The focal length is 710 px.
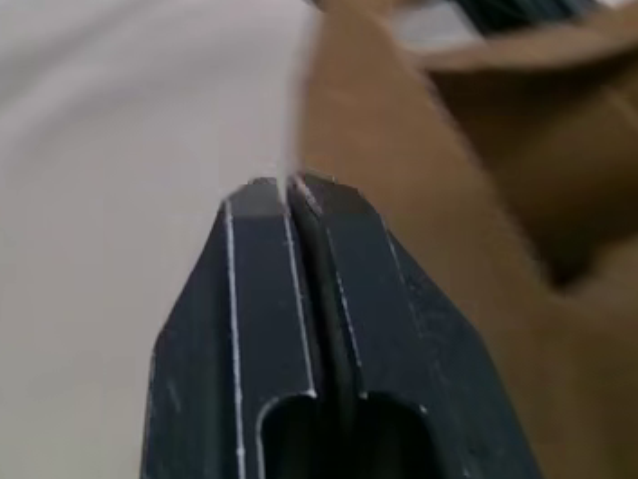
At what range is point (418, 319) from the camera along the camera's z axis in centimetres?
6.8

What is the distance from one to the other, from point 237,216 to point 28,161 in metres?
0.17

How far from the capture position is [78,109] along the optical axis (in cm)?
23.6

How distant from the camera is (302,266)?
0.07 m

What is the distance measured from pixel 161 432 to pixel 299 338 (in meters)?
0.01

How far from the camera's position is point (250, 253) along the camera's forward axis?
71mm

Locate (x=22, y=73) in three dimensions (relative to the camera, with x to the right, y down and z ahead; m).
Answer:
(-0.108, -0.060, 0.244)

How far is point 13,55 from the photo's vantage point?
0.25 meters

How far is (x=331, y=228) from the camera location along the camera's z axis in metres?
0.07

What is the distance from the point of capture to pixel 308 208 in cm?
7.9

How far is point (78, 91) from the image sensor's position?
0.24 m

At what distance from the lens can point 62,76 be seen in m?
0.24

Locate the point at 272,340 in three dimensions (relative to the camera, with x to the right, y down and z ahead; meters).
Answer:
(-0.004, 0.009, 0.062)

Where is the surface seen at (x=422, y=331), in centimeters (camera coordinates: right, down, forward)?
(0.9, 0.8, 6.7)
